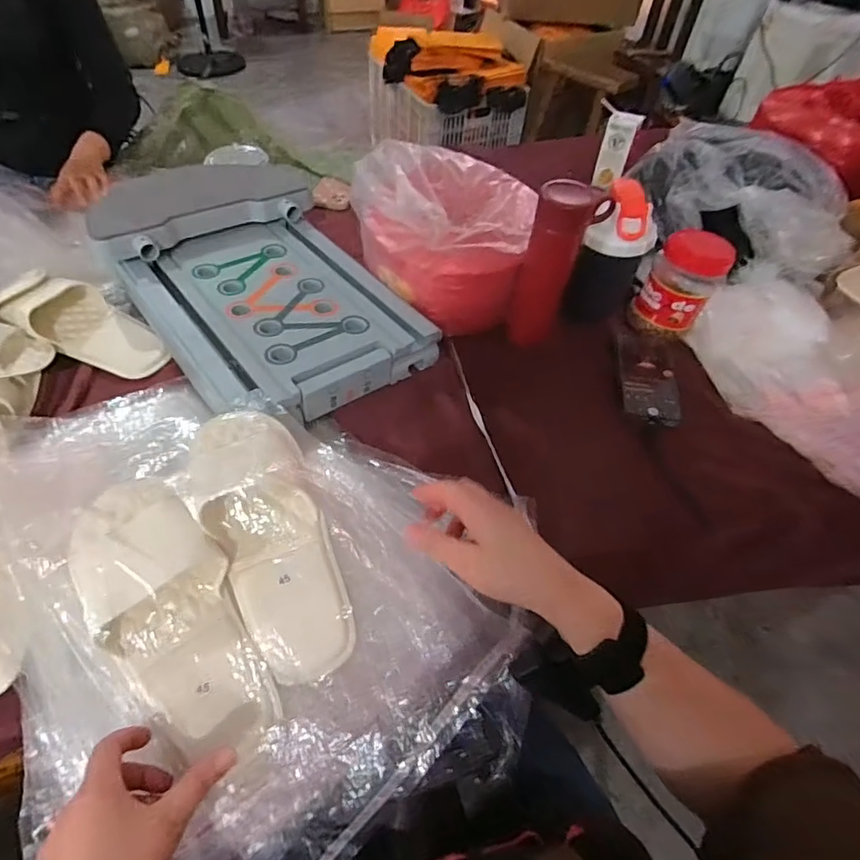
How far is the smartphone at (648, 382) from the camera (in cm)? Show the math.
Edges: (633, 330), (648, 423)
Real size across the view: about 13.1 cm
Size in the image = sqrt((648 - 633)^2 + (423 - 330)^2) = 94 px
Focal length: about 530 px
Distance from the camera = focal length * real size / size in the image = 530 * 13.1 / 94 = 73.9 cm
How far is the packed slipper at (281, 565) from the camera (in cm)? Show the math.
Edges: (226, 412), (318, 682)
Real size across the view: about 26.9 cm
Size in the image = sqrt((318 - 226)^2 + (682 - 412)^2) = 285 px
Distance from the camera = focal length * real size / size in the image = 530 * 26.9 / 285 = 50.0 cm
